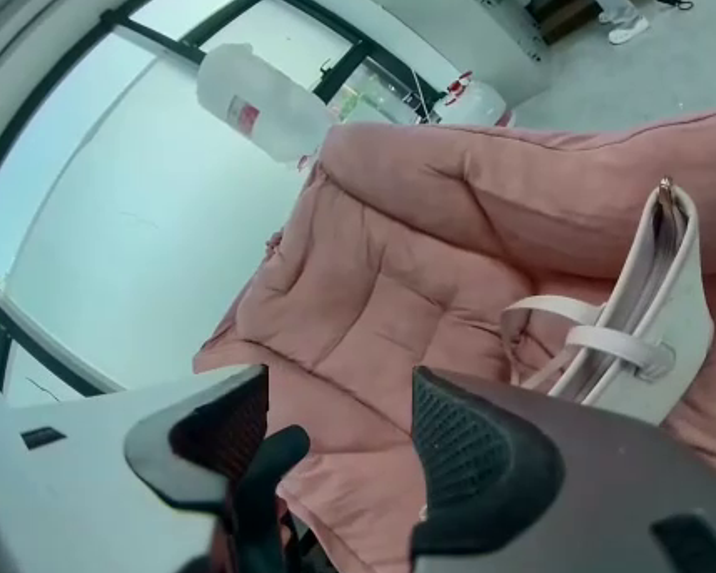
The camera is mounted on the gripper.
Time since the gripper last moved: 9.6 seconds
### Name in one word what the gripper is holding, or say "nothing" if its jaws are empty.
nothing

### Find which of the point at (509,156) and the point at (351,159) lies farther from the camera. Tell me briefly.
The point at (351,159) sits farther back.

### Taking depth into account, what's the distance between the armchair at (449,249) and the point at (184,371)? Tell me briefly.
The distance is about 1.305 m.

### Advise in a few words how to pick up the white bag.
Grip its strap and lift gently.

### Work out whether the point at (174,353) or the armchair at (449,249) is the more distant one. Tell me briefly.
The point at (174,353) is more distant.

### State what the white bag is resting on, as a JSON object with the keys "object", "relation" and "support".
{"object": "white bag", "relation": "on", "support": "pink cushioned seat"}

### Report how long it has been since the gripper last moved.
9.6 seconds

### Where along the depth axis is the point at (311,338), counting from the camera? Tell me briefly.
It's 0.483 m away.

